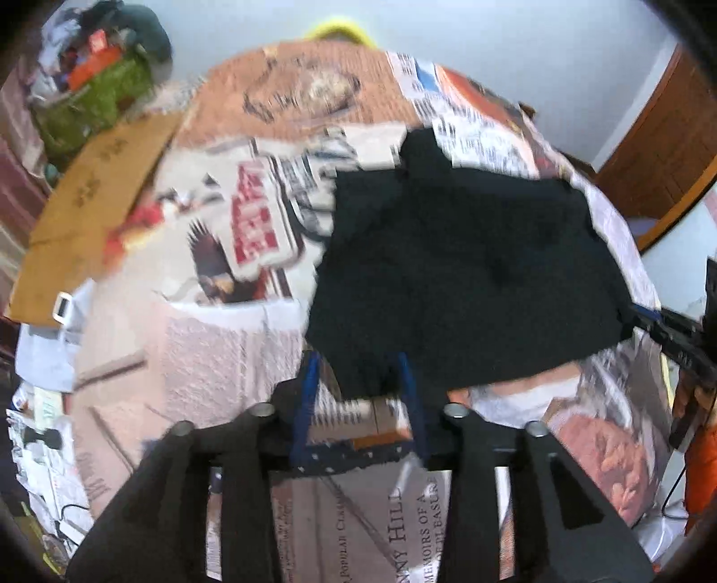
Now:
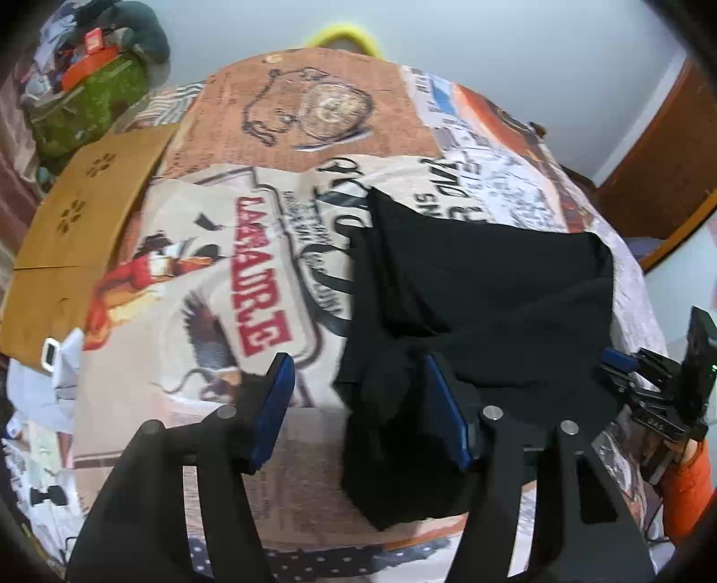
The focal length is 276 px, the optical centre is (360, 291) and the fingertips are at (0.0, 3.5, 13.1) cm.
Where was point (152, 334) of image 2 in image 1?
[160, 256]
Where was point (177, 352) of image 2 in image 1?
[179, 267]
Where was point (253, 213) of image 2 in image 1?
[252, 173]
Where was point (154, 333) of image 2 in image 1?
[162, 255]
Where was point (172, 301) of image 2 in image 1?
[180, 232]
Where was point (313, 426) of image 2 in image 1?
[291, 317]
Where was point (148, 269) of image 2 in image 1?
[160, 213]
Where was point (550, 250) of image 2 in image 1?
[515, 188]
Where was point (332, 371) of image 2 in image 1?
[310, 271]
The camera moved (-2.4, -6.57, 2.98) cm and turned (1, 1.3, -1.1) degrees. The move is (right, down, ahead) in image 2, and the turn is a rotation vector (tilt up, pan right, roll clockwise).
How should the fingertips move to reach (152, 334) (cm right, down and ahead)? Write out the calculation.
In image 1: (160, 256)
Lens distortion: too large to triangulate
Depth ≈ 16.8 cm
Right of the camera ≈ -16.2 cm
Down from the camera ≈ 3.4 cm
Offset = (right, down, depth) - fingertips = (-16.2, 3.4, 16.8) - (0.0, 3.5, 13.1) = (-16.2, -0.1, 3.7) cm
Between the fingers? no
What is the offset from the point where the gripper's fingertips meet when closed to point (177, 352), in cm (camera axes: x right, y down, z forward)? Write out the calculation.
In image 1: (179, 267)
Lens distortion: too large to triangulate
Depth ≈ 17.0 cm
Right of the camera ≈ -13.7 cm
Down from the camera ≈ 4.6 cm
Offset = (right, down, depth) - fingertips = (-13.7, 4.6, 17.0) - (0.0, 3.5, 13.1) = (-13.7, 1.1, 3.9) cm
Between the fingers? no
